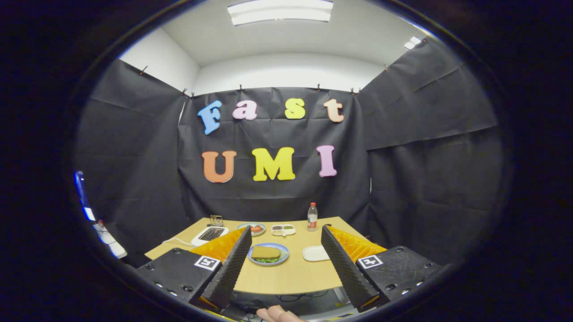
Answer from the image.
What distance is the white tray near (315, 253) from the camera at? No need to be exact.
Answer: 54 centimetres
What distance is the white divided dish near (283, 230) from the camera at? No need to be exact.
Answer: 85 centimetres
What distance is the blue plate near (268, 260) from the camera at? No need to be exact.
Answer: 46 centimetres
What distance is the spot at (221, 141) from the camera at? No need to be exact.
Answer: 116 centimetres
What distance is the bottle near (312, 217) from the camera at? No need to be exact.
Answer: 82 centimetres
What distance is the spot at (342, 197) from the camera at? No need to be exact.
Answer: 121 centimetres
